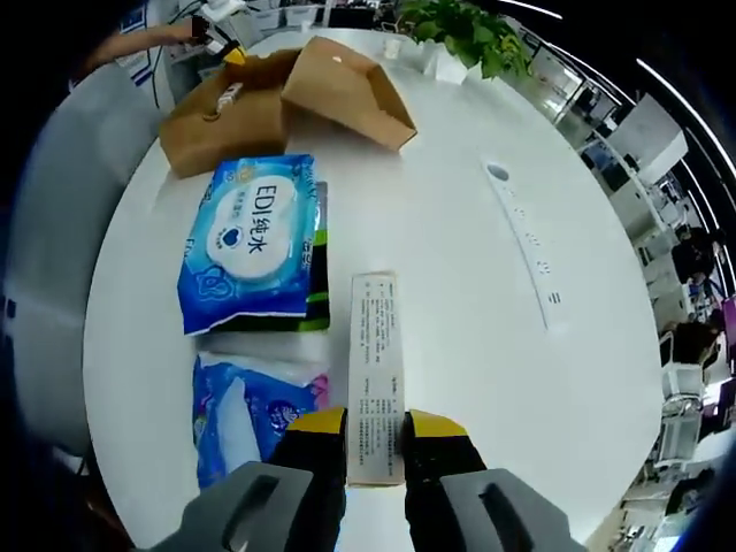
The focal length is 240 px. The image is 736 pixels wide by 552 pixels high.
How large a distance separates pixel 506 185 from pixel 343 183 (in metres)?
0.249

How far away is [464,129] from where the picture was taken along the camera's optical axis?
352mm

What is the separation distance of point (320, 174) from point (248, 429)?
250 millimetres

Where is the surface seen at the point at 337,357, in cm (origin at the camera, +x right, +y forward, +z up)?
(-3.1, 18.1, -4.7)

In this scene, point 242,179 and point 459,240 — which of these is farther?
point 459,240

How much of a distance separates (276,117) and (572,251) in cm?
44.6

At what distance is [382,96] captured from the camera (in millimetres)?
298

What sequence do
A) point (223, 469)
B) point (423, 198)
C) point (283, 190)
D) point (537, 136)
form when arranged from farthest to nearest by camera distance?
point (537, 136) → point (423, 198) → point (283, 190) → point (223, 469)

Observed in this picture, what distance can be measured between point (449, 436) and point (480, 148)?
42.4cm

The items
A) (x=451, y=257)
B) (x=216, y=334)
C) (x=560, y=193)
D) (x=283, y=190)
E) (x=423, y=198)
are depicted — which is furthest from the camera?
(x=560, y=193)

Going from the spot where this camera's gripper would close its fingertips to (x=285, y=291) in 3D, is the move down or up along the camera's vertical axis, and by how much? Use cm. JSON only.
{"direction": "up", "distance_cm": 5.8}

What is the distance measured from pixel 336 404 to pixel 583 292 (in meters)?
0.367

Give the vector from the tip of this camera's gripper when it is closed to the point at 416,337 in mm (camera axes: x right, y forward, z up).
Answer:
(21, 71, 21)

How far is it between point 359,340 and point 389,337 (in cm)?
1.6

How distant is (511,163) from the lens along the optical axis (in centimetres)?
34.2

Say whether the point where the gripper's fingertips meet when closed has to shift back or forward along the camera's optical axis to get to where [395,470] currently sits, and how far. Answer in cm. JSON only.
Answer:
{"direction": "back", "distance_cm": 4.2}

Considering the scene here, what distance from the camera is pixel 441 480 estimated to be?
54 mm

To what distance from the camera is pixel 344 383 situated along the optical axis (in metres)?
0.175

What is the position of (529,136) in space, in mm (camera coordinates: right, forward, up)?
(397, 441, 419)

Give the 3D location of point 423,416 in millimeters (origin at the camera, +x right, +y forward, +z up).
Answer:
(20, 97, -53)

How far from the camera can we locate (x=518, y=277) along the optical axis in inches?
9.68

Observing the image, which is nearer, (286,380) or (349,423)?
(349,423)

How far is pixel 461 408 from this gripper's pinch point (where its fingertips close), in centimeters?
9.3

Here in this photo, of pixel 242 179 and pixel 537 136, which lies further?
pixel 537 136

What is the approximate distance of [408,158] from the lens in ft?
0.920

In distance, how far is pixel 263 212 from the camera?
0.571 feet

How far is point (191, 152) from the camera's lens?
18.1cm
